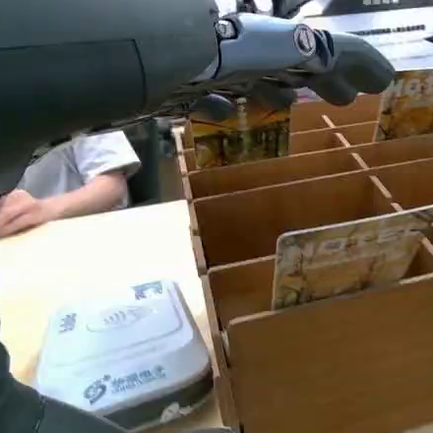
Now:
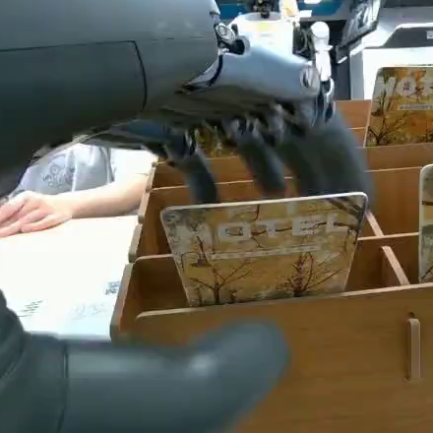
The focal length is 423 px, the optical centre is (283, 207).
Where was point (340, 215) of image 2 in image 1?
[417, 223]
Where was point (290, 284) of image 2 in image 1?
[359, 280]
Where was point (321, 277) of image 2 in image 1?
[386, 271]
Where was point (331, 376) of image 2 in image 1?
[393, 351]
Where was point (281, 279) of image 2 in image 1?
[354, 277]
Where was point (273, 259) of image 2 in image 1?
[354, 263]
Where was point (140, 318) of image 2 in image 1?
[233, 324]
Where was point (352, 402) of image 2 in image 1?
[410, 370]
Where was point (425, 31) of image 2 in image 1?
out of view
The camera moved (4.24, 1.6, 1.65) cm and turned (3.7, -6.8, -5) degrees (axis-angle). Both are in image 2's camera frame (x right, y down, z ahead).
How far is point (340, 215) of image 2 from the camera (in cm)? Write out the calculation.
In image 1: (417, 223)
Lens distortion: small
Corrected for the turn = (417, 223) rotated by (-3.7, 6.8, 5) degrees = (472, 266)
Parallax in x = 472 − 340 = 132 px
Pixels from centre = 472 − 283 = 189 px
Depth = (focal length × move right − pixels from centre × move ahead) ÷ parallax = (423 × 4.24 − 189 × 1.65) ÷ 132 = (1793.52 − 311.85) ÷ 132 = 1481.67 ÷ 132 = 11.2 cm
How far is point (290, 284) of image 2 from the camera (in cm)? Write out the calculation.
In image 1: (359, 280)
Lens distortion: small
Corrected for the turn = (359, 280) rotated by (-3.7, 6.8, 5) degrees = (405, 320)
Parallax in x = 405 − 290 = 115 px
Pixels from centre = 405 − 283 = 122 px
Depth = (focal length × move right − pixels from centre × move ahead) ÷ parallax = (423 × 4.24 − 122 × 1.65) ÷ 115 = (1793.52 − 201.3) ÷ 115 = 1592.22 ÷ 115 = 13.8 cm
